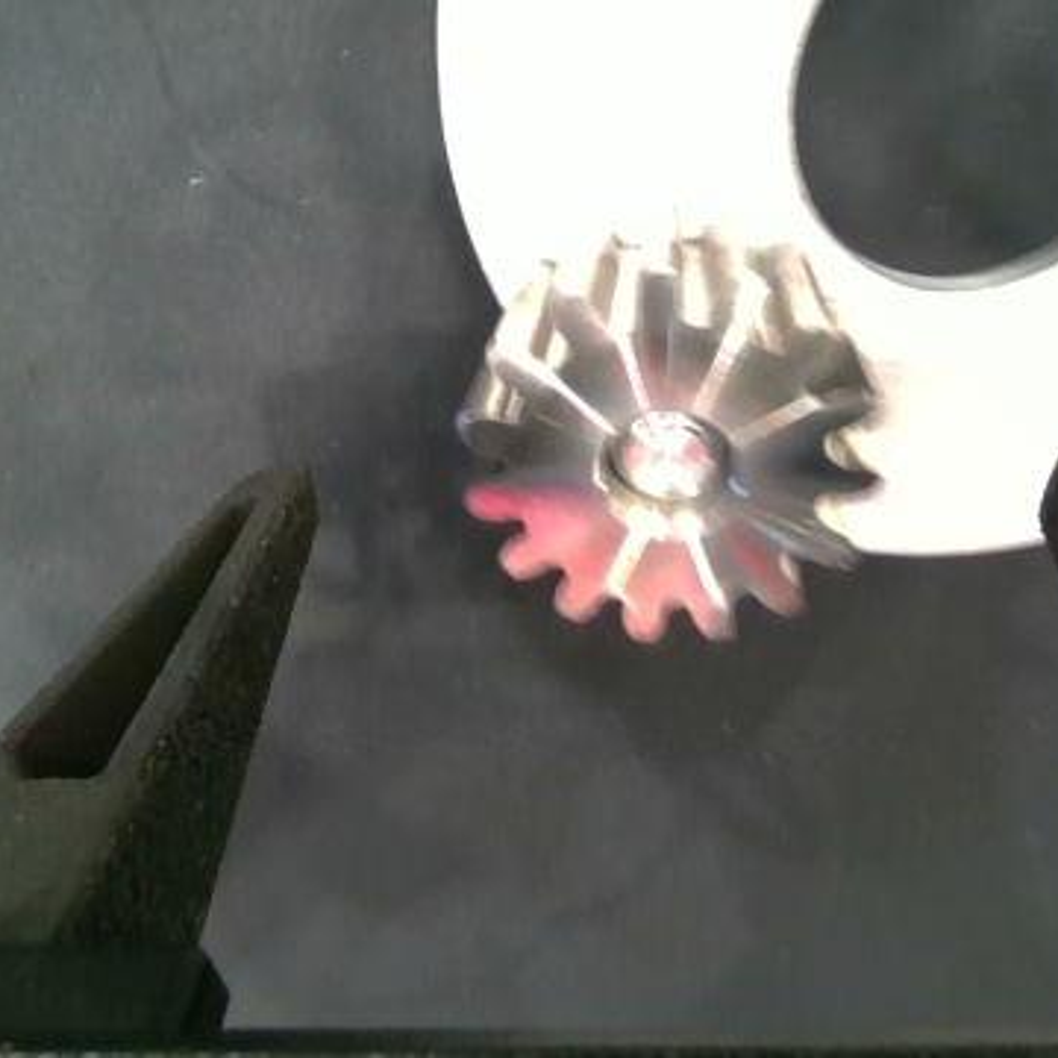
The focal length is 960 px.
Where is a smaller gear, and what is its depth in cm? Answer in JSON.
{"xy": [668, 398], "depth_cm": 10.7}
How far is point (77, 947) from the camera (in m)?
0.063
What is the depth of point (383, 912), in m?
0.231
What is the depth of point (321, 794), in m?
0.209
